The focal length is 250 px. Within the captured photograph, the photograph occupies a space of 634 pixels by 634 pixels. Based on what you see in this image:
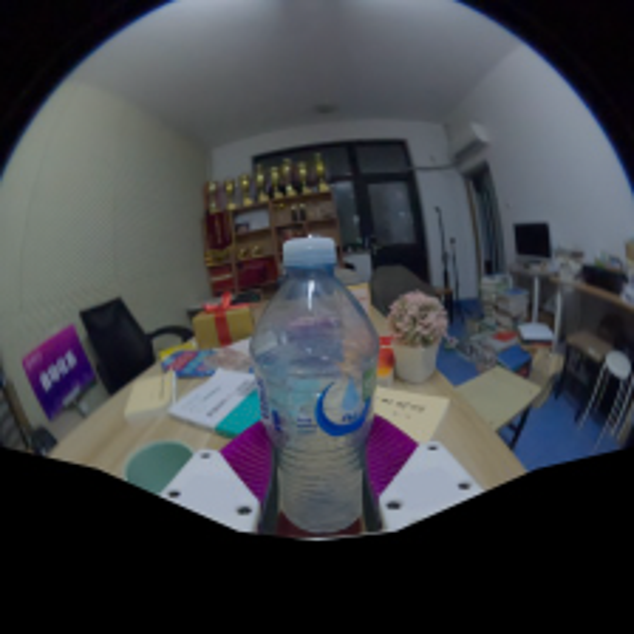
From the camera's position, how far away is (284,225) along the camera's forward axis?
3.06m

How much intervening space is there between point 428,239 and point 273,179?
2.33 m

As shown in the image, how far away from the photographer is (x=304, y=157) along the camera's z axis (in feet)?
9.91

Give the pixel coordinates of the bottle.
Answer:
(312,383)

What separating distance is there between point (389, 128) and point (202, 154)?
2.83 metres

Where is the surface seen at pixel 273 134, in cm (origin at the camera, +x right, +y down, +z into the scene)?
(-68.1, -271.6, 291.7)

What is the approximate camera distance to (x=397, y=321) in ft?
1.38

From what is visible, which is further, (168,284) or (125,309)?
(168,284)

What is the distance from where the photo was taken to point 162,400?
424mm

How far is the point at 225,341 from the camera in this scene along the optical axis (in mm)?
770

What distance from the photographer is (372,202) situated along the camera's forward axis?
3145 millimetres

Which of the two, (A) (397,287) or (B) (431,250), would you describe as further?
(B) (431,250)

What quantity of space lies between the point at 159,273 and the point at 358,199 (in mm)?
2673

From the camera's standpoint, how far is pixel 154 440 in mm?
320

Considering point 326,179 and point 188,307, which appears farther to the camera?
point 326,179

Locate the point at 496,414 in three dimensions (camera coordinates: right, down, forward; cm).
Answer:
(58.7, 32.6, 60.2)

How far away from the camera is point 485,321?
1.78 metres

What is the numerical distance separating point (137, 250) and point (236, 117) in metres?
2.13
